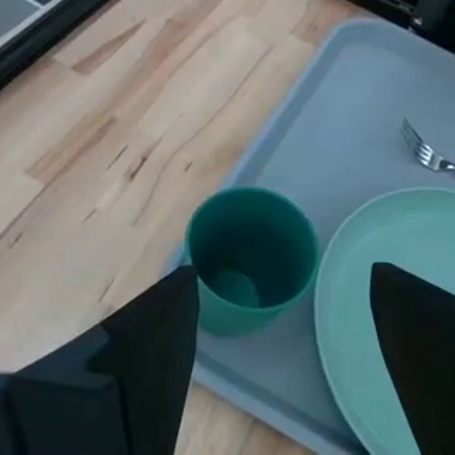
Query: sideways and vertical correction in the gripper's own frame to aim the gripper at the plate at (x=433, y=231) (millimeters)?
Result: Go 157 mm right and 103 mm down.
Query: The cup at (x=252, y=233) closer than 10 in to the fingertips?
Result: Yes
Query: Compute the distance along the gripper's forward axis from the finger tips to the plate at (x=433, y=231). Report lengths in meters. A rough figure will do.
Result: Still 0.27 m.
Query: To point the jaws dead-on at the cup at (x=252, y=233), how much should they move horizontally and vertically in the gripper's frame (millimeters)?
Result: It's 4 mm left and 70 mm down.
